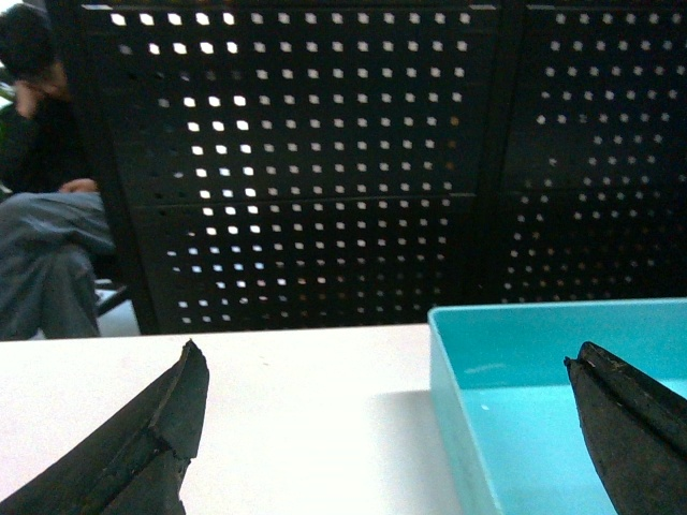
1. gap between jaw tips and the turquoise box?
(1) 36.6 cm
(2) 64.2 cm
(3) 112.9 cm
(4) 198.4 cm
1
